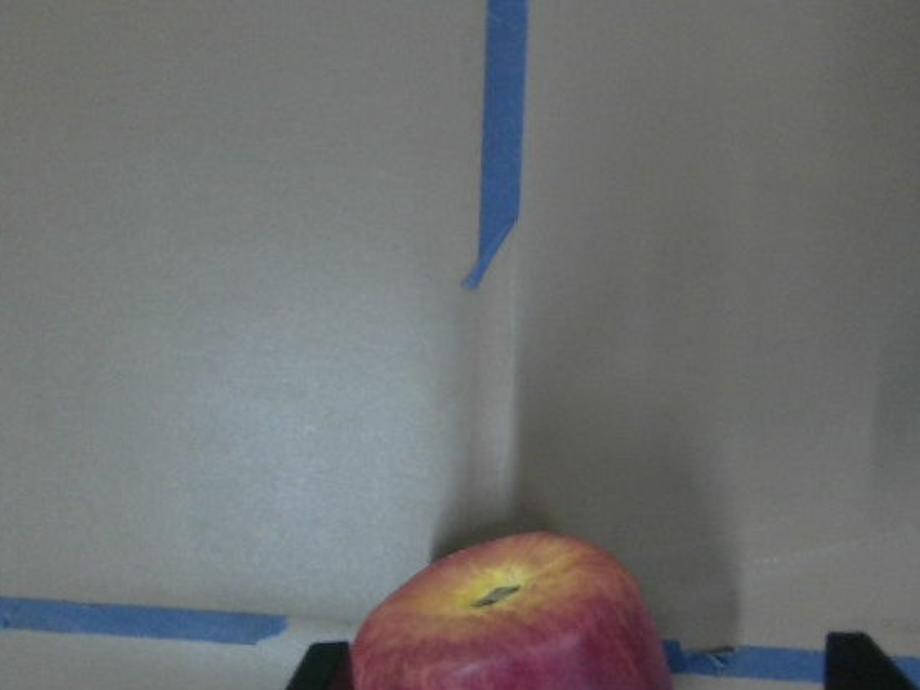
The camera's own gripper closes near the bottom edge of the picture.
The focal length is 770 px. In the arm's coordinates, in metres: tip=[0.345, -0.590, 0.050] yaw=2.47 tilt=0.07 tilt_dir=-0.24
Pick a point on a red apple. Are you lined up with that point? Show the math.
Red apple: pixel (513, 659)
Going straight down, the gripper lands at: (584, 659)
Error right in the image ~ -0.015 m
Error up in the image ~ 0.004 m
Image right, in the arm's axes = (cos(yaw), sin(yaw)) = (cos(2.47), sin(2.47)) = (-0.783, 0.622)
Image up, in the arm's axes = (-sin(yaw), cos(yaw)) = (-0.622, -0.783)
Move = error right * image right + error up * image up = -0.015 * (-0.783, 0.622) + 0.004 * (-0.622, -0.783) = (0.009, -0.012) m
Goal = tip + move = (0.345, -0.590) + (0.009, -0.012) = (0.354, -0.602) m
Length of the move = sqrt(0.009**2 + (-0.012)**2) = 0.015 m
Lined up (within 0.02 m)? 0.015 < 0.02, so yes
